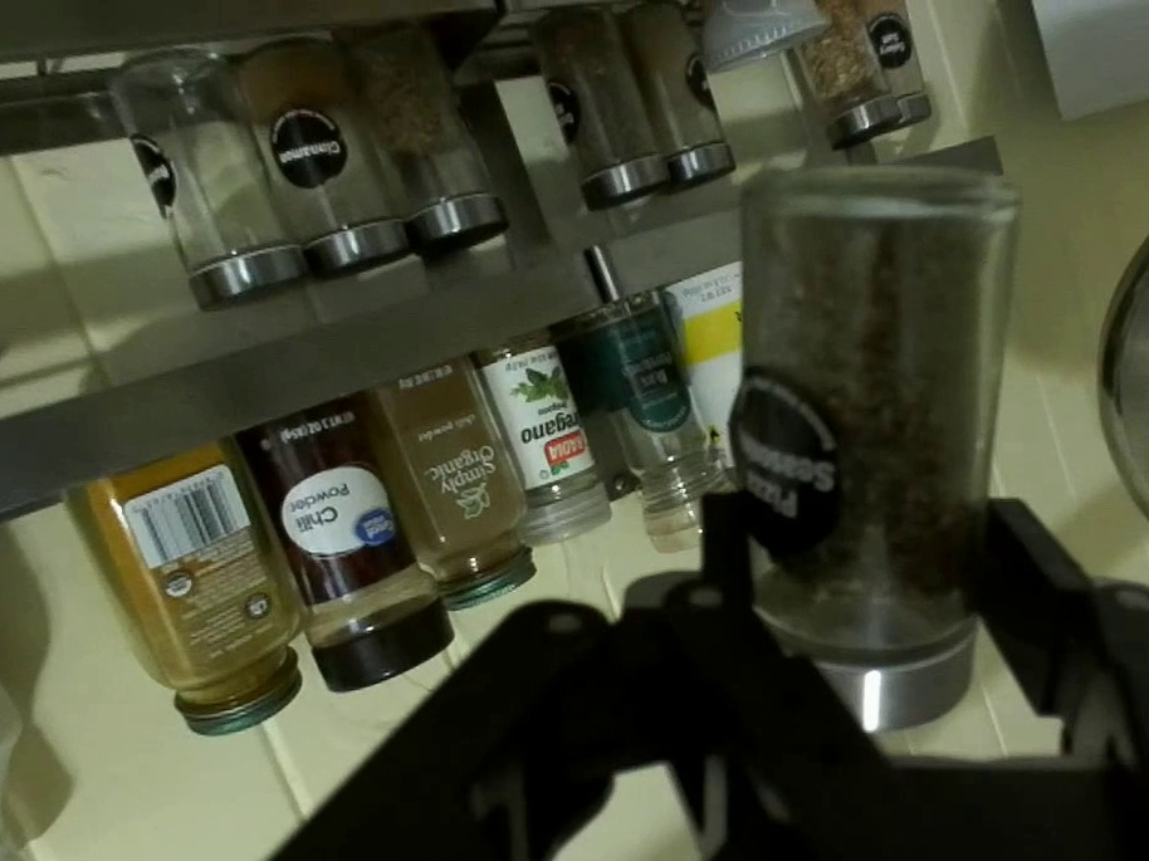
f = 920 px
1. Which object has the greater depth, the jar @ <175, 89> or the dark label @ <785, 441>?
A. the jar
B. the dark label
A.
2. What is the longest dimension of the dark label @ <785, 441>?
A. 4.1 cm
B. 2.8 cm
B.
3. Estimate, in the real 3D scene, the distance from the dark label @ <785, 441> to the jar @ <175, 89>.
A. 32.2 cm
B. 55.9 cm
A.
